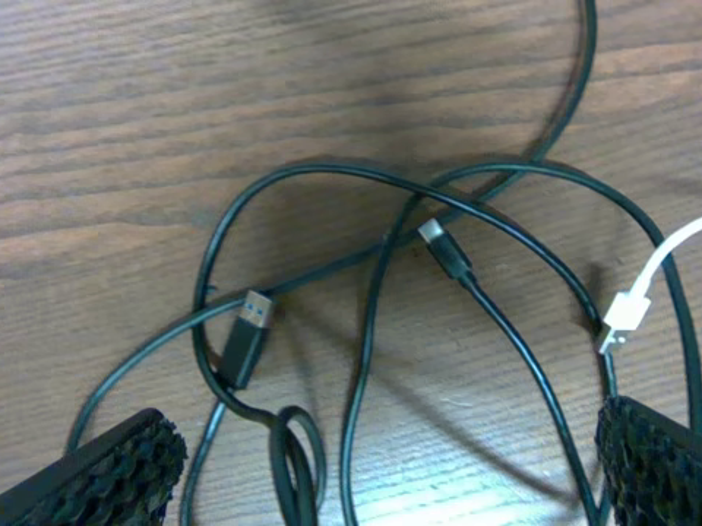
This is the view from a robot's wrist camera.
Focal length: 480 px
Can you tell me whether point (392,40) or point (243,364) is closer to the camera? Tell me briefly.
Going with point (243,364).

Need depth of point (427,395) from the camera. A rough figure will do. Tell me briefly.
Close to 196 millimetres.

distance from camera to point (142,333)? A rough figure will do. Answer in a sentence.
The camera is 210 millimetres from point (142,333).

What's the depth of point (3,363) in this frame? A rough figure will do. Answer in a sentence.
I'd say 213 millimetres.

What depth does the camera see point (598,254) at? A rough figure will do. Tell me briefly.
Around 200 millimetres.

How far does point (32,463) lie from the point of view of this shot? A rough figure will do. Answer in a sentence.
The depth is 204 millimetres.

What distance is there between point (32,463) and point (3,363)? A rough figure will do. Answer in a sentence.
That's roughly 45 millimetres.

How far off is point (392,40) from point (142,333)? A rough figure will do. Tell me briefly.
Somewhere around 175 millimetres.

